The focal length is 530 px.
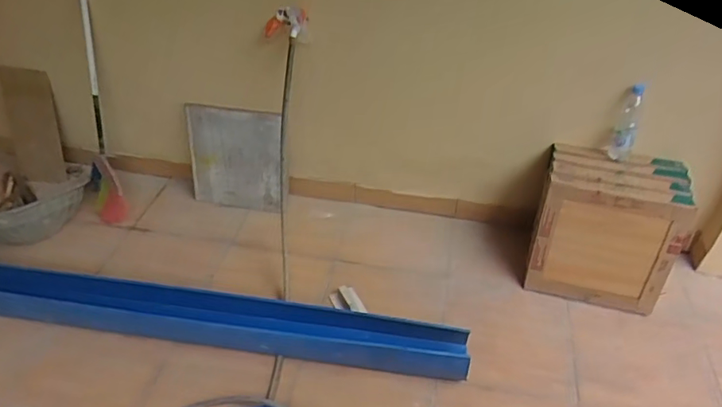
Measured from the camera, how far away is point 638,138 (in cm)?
149.7

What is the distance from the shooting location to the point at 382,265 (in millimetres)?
1814

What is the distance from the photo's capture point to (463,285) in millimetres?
1764

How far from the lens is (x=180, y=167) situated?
6.557 feet

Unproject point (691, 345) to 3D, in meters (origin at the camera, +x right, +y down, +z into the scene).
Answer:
(0.919, 0.394, 1.489)

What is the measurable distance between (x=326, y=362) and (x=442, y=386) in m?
0.325

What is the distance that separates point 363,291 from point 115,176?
3.186ft

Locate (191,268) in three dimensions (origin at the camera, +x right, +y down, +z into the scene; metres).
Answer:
(-0.560, 0.213, 1.763)

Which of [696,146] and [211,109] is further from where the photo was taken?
[211,109]

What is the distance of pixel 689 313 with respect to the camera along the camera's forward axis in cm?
157.1

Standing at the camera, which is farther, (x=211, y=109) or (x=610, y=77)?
(x=211, y=109)

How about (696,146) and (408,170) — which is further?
(408,170)

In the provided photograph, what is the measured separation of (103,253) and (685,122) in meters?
1.827

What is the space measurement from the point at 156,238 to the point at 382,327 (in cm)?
85.3

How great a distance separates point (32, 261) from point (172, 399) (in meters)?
0.765

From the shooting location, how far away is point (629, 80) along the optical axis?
1.561m

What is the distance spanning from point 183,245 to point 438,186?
887mm

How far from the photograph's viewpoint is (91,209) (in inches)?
74.48

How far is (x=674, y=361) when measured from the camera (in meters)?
1.467

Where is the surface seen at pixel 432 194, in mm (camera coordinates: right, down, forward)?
(251, -30, 1869)

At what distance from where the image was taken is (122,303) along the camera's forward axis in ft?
5.021
